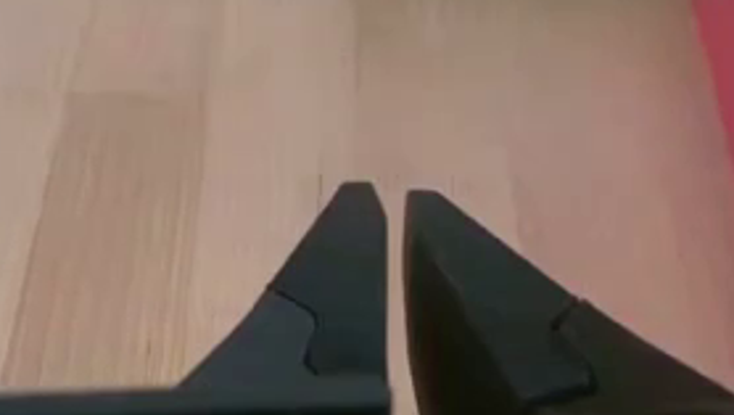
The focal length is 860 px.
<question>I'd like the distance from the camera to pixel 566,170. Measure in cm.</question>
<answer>26.6 centimeters.</answer>
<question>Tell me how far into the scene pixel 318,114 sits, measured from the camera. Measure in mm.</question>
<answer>272 millimeters.</answer>
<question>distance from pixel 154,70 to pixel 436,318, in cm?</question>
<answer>21.4 centimeters.</answer>
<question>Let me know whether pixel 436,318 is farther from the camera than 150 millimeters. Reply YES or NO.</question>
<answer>NO.</answer>
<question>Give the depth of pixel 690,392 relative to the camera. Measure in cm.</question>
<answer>6.4 centimeters.</answer>
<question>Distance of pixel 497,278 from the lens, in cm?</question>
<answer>8.0 centimeters.</answer>
